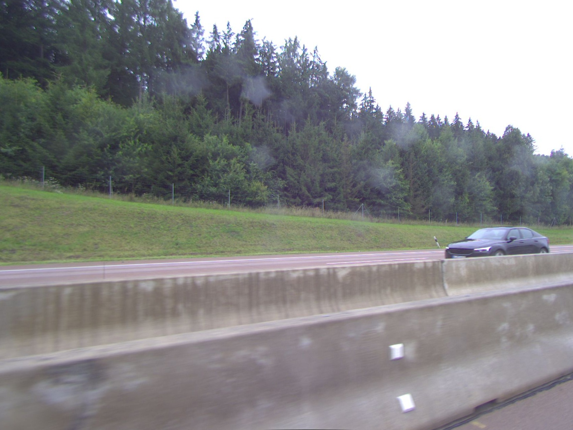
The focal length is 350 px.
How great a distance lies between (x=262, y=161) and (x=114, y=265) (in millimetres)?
27020

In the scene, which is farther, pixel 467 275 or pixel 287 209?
pixel 287 209

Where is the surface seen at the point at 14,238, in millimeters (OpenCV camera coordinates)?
(-15106, 1279, 20770)

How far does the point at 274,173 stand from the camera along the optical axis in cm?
4225

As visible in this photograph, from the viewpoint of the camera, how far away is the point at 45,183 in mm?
29456

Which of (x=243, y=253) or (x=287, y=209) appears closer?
(x=243, y=253)

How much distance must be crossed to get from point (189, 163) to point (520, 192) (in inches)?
2035

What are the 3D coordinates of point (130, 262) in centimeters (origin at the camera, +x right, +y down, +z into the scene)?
(-648, 188, 1517)

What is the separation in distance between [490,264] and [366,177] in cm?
3840

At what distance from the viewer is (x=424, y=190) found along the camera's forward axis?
47918 mm

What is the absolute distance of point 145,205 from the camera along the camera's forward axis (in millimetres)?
27926

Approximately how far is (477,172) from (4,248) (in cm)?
5636

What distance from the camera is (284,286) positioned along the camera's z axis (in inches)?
182

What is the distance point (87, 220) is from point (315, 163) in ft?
77.6

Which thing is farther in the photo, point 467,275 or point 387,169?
point 387,169

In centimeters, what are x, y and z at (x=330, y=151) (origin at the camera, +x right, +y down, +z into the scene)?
(542, -751, 4307)

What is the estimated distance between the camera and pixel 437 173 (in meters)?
49.5

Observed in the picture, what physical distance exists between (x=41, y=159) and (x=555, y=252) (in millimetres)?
35563

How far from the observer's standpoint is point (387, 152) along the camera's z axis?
52077mm

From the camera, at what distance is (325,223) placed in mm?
32090

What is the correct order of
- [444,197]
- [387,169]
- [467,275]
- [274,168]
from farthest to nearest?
[444,197] → [387,169] → [274,168] → [467,275]

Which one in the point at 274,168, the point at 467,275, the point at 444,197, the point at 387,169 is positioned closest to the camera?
the point at 467,275

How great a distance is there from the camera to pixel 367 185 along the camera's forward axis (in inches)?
1761
